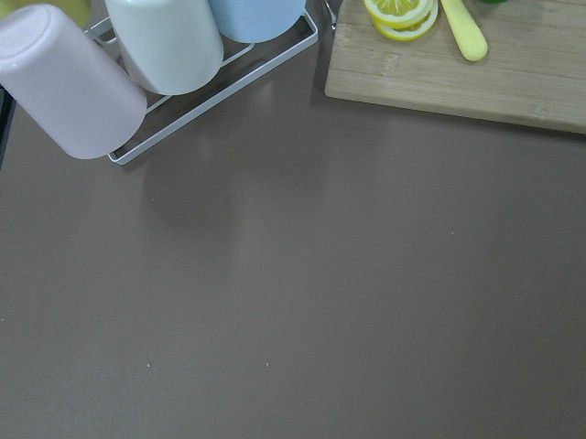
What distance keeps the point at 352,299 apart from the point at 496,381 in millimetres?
139

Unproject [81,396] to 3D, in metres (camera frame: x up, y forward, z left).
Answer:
(-0.162, 0.394, 0.197)

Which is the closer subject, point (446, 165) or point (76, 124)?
point (76, 124)

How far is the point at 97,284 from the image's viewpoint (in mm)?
402

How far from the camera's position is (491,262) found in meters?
0.372

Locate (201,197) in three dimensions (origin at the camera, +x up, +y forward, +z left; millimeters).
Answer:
(24, 401, 86)

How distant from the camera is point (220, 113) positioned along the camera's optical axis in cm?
40.7

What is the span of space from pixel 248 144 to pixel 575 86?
290 millimetres

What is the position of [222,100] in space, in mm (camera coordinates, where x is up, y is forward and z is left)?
(117, 408, 67)

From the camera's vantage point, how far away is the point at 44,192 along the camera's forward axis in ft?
1.365

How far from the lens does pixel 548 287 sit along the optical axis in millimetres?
365

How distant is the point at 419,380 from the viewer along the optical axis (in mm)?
368

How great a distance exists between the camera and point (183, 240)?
39.9 cm

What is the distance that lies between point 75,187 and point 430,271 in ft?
1.128

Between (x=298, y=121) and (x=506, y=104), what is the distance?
0.601ft

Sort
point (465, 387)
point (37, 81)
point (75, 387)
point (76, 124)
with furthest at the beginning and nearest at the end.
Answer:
point (75, 387) → point (465, 387) → point (76, 124) → point (37, 81)

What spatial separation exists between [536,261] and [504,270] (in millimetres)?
28

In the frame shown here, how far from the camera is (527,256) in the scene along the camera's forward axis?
369mm

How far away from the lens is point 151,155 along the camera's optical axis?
41.0cm

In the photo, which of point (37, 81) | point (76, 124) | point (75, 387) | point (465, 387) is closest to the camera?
point (37, 81)

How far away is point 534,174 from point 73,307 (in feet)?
1.439

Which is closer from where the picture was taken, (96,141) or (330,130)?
(96,141)
